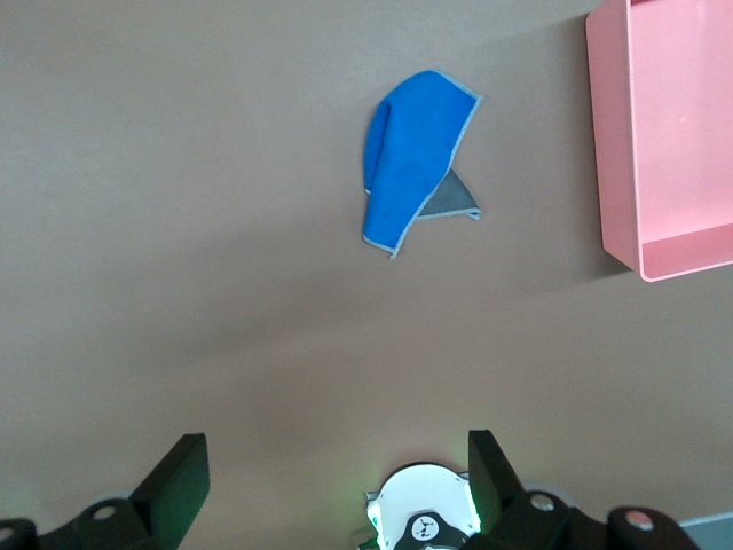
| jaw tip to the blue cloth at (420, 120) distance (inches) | 17.6 |
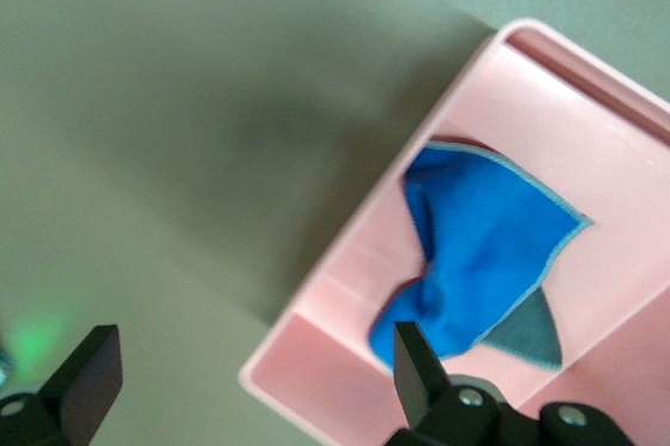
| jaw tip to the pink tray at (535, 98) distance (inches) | 10.8 |
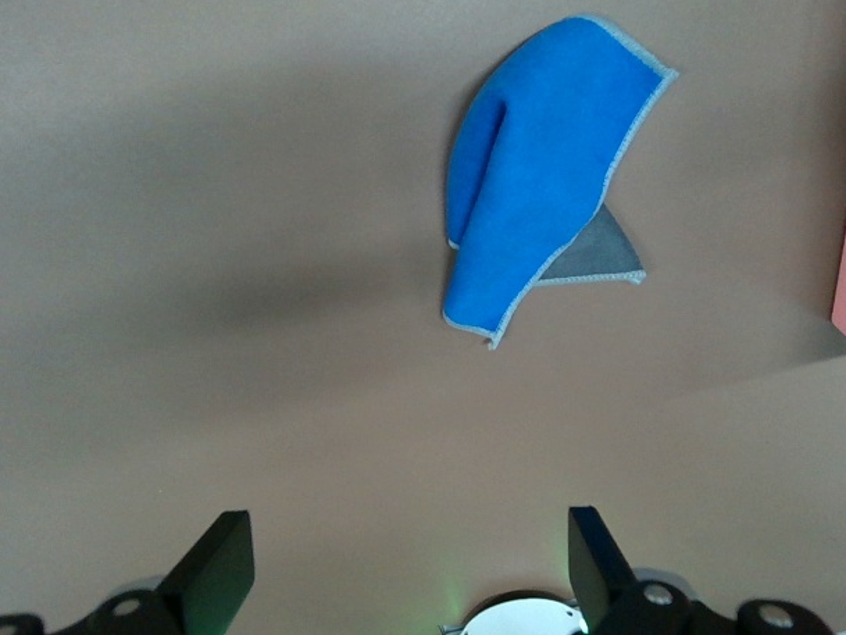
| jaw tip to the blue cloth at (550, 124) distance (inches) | 10.0 |
